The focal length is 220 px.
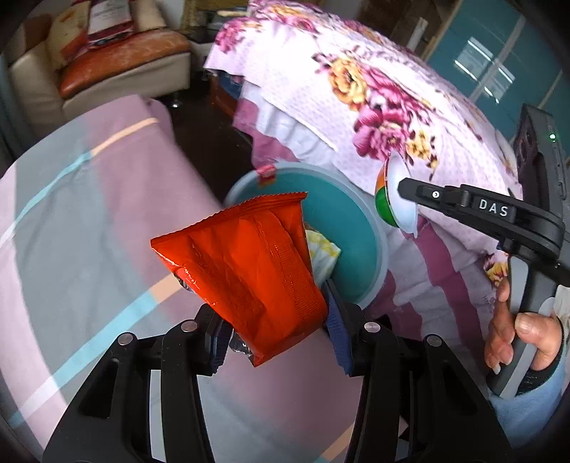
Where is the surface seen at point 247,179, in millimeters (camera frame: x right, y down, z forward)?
(-43, -71, 289)

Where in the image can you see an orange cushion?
(118, 61)

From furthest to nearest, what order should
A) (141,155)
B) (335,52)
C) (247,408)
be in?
(335,52) > (141,155) > (247,408)

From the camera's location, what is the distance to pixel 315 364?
15.5 cm

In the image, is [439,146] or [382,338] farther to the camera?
[439,146]

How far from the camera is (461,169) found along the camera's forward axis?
258 millimetres

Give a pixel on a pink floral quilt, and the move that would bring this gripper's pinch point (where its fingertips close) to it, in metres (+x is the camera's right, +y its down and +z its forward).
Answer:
(385, 93), offset (0.189, -0.282, 0.169)

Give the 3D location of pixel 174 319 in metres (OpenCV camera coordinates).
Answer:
(-0.081, 0.067, 0.146)

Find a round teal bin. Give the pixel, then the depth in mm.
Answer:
(356, 228), 351 mm

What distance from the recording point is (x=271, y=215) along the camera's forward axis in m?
0.102

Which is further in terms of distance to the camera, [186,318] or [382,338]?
[186,318]

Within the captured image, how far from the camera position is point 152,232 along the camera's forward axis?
171 millimetres

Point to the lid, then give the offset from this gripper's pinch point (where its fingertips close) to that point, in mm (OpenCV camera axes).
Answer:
[394,196], offset (99, -65, 38)

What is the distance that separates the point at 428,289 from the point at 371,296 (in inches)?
8.67

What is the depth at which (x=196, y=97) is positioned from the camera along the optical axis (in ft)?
3.504

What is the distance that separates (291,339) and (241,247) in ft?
0.160

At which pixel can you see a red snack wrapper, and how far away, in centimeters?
[246,271], 8.9 centimeters

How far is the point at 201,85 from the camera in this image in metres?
1.050

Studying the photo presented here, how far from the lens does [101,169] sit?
0.600 feet

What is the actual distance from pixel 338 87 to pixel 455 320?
0.551m

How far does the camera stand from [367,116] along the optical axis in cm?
31.2

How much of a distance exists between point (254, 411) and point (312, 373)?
0.057m
